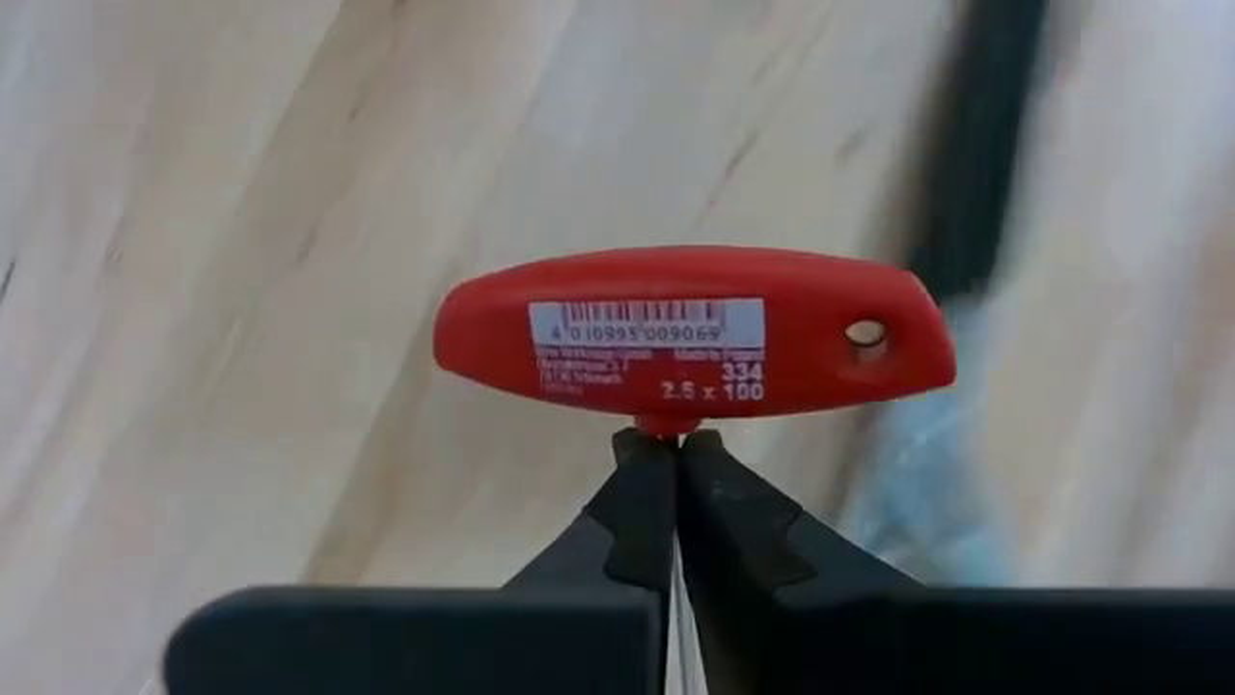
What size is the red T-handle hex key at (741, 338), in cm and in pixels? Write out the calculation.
True size ~ 7.4 cm
Opposite edges: (435, 348), (948, 332)
Apparent size = sqrt((948 - 435)**2 + (348 - 332)**2) = 513 px
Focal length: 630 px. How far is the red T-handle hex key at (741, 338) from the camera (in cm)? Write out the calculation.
Distance = focal length * true size / apparent size = 630 * 7.4 / 513 = 9.1 cm
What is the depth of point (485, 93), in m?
0.134
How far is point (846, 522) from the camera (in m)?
0.156
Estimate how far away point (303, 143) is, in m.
0.127
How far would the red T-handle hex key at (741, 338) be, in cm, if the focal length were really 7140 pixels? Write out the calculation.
Distance = focal length * true size / apparent size = 7140 * 7.4 / 513 = 103.0 cm
